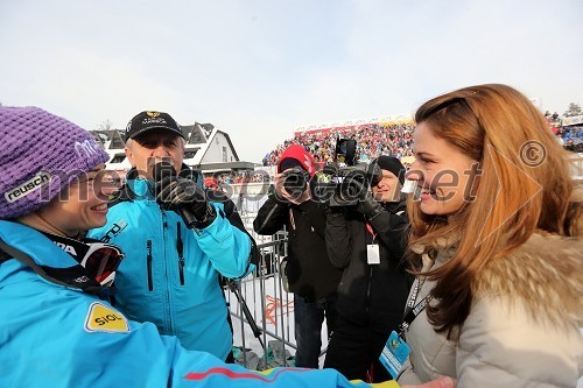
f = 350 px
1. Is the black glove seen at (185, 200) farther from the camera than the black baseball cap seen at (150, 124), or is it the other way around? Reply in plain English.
I'd go with the black baseball cap.
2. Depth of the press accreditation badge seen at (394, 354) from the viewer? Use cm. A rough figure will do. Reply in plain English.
103 cm or so.
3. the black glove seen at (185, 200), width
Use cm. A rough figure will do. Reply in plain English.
10 cm, roughly.
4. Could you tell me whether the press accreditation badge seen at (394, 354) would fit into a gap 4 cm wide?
No.
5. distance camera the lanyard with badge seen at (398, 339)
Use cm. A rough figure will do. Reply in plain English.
Depth: 102 cm.
